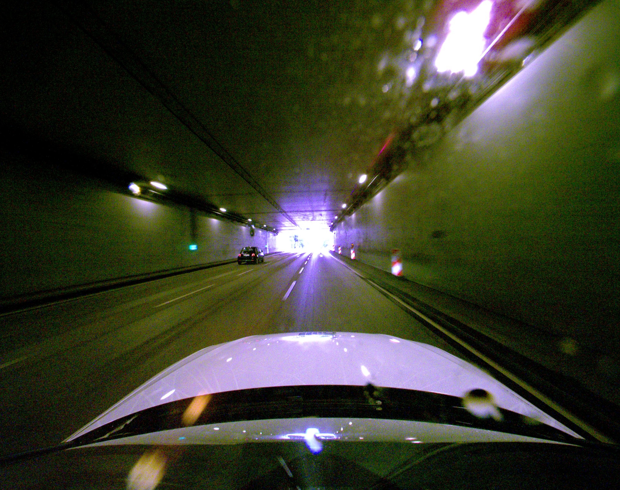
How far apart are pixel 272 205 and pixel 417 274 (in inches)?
615

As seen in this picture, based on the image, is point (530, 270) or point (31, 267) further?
point (31, 267)

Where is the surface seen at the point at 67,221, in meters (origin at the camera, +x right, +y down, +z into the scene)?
(-9.02, -0.80, 8.49)

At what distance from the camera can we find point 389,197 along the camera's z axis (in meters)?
10.5

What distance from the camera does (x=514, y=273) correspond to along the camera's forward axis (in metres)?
4.10

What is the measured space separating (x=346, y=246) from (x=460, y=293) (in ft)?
71.5

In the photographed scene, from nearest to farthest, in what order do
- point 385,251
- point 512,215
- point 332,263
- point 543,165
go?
1. point 543,165
2. point 512,215
3. point 385,251
4. point 332,263

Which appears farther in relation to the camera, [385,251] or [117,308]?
[385,251]

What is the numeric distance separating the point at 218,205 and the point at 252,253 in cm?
482

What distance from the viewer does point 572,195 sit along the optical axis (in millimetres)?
3121

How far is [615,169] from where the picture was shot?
266cm

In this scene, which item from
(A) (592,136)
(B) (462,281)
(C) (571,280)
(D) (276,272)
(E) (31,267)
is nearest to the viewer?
(A) (592,136)

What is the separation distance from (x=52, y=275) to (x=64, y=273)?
1.19 feet

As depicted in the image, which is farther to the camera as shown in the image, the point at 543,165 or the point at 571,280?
the point at 543,165

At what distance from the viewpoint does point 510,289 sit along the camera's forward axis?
165 inches

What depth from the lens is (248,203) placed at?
62.7 feet

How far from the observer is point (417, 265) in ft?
26.3

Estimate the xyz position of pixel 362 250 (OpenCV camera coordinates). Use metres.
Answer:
(3.63, 0.54, 17.41)

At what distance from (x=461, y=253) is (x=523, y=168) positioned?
7.61 feet

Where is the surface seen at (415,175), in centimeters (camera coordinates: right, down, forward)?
(338, -225, 774)

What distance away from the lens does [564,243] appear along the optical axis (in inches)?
128

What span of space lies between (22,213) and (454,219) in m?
12.6

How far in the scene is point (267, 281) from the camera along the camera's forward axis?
979cm
